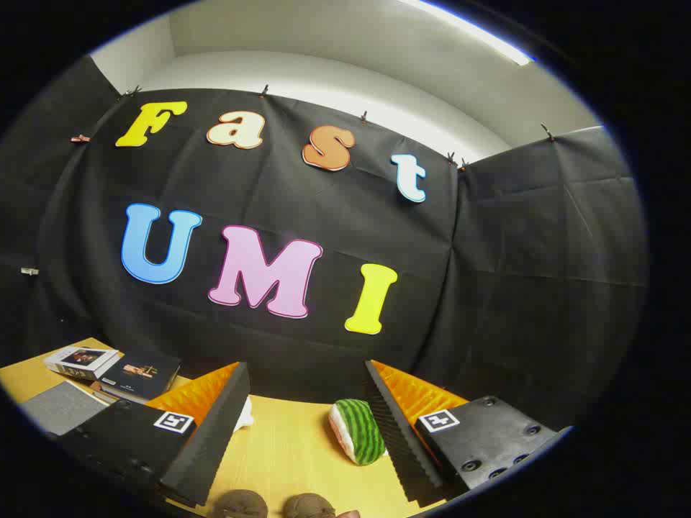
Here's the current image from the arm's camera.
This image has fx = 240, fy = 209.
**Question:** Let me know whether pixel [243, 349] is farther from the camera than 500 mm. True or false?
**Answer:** true

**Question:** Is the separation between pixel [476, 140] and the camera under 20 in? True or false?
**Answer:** false

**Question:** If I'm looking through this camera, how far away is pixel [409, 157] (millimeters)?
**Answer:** 1059 mm

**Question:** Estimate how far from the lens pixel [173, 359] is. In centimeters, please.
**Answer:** 49.8 cm

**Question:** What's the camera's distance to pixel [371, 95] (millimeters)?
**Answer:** 1126 mm

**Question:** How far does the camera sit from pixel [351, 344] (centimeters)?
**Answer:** 86.8 cm

